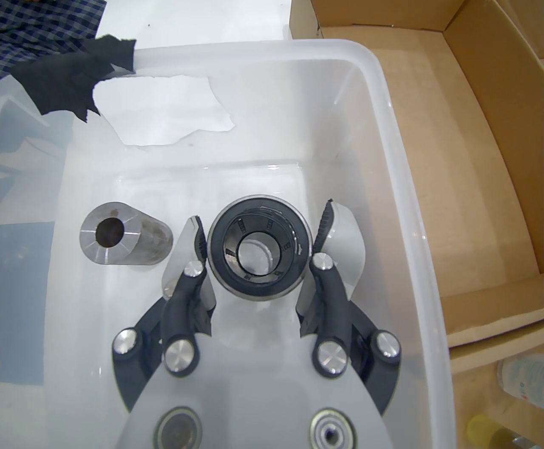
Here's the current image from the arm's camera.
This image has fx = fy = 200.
Question: What is the depth value of the silver metal cylinder at (122,239) (centimeters)? Digits only.
Answer: 11.7

Question: distance from camera to the spot at pixel (213,51) (centimeters)? Digits only.
Answer: 9.3

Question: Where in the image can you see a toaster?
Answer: no toaster in view

